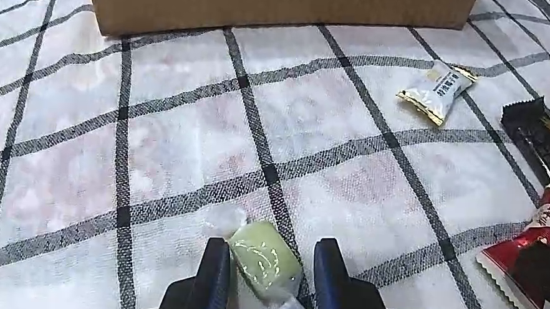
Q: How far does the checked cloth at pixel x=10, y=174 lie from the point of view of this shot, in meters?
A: Its depth is about 0.141 meters.
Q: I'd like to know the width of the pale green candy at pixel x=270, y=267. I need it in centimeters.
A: Probably around 1.7 centimeters.
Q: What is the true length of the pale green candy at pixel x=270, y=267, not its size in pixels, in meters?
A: About 0.027 meters.
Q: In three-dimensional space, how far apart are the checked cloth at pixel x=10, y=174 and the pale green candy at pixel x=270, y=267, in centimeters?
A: Approximately 12.0 centimeters.
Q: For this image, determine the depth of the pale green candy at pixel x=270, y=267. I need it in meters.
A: It's 0.117 meters away.
